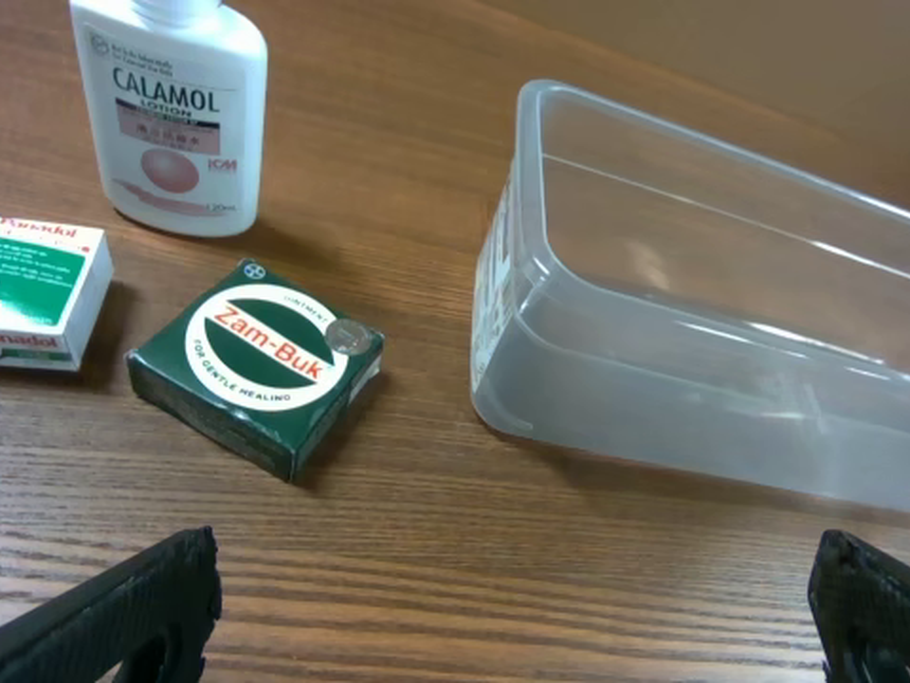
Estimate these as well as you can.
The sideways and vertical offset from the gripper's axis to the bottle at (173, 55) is 11.7 cm to the left and 6.8 cm up.
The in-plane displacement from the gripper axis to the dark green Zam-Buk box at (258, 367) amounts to 9.1 cm to the left and 3.1 cm down.
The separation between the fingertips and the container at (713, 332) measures 13.1 cm.
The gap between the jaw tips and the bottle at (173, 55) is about 20.9 cm.
